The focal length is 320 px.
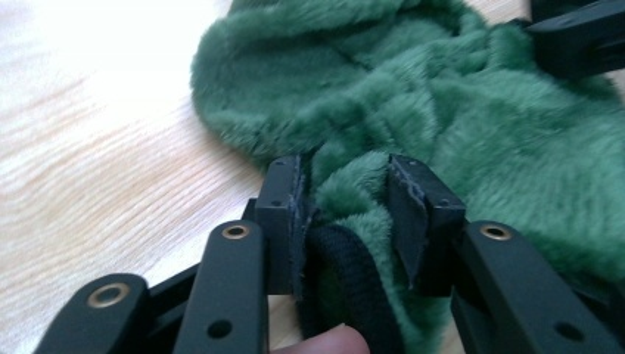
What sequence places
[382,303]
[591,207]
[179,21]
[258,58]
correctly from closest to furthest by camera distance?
1. [382,303]
2. [591,207]
3. [258,58]
4. [179,21]

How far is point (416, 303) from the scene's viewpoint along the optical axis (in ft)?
0.26

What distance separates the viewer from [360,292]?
7.4 centimetres

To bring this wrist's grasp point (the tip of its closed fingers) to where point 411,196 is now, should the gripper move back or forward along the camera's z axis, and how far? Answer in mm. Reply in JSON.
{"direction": "back", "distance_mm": 34}

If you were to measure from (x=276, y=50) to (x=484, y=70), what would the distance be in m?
0.08

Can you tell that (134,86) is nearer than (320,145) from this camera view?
No

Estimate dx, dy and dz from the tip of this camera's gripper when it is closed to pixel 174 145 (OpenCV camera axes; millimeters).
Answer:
(-62, -14, 9)

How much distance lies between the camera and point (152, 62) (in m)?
0.14

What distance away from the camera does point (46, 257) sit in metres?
0.10

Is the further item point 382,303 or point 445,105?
point 445,105

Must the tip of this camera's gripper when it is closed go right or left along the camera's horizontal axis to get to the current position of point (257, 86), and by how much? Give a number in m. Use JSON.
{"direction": "left", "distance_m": 0.030}

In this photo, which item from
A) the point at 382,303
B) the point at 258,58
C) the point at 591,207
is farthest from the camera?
the point at 258,58

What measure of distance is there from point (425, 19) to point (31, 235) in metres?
0.18

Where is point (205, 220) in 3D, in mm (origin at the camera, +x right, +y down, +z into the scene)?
(-36, 15, 108)

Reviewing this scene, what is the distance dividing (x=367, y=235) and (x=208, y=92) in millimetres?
70

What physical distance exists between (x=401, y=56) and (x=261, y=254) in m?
0.10

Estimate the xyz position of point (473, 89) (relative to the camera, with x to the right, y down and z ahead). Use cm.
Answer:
(5.5, -3.0, 10.9)

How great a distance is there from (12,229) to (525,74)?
0.18m

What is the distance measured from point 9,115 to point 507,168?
174 mm

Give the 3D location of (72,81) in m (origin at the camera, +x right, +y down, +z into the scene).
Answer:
(-0.097, -0.039, 0.129)

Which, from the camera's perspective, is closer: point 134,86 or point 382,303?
point 382,303

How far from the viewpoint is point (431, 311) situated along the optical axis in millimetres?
78

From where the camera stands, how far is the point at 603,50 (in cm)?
10.5

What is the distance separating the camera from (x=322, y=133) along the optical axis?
0.332 feet

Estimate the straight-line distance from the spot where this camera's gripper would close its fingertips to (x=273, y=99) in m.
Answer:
0.04

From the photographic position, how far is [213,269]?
2.33 inches

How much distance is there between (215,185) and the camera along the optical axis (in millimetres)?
115
